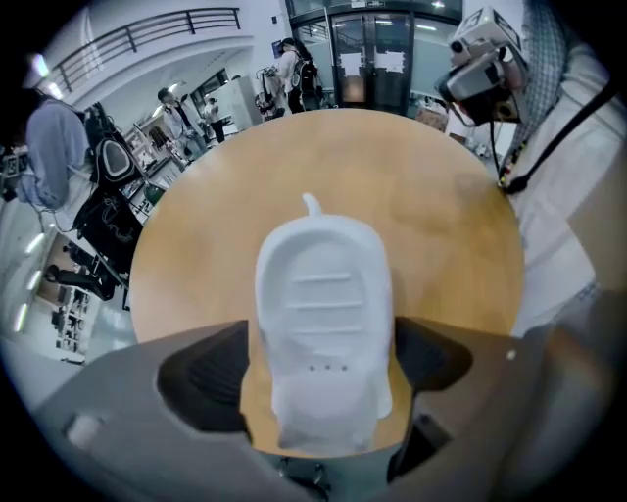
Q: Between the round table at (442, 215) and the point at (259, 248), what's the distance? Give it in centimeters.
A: approx. 26.0 centimeters
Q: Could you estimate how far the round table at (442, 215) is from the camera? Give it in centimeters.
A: approx. 17.3 centimeters
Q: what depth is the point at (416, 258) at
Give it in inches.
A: approx. 5.8 inches
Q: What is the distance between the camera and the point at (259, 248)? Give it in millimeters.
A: approx. 184 millimeters
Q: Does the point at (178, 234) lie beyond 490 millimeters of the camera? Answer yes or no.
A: no
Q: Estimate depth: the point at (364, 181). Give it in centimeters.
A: approx. 22.7 centimeters
